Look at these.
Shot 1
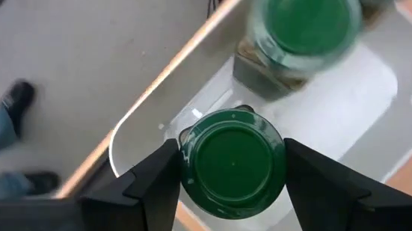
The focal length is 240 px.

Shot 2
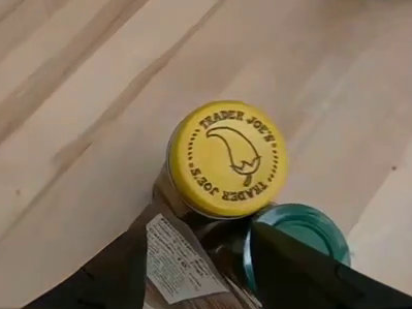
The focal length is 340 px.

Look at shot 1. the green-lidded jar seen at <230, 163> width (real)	4.0 cm
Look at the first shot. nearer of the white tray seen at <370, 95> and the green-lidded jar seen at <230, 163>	the green-lidded jar
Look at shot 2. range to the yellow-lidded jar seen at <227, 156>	13.5 cm
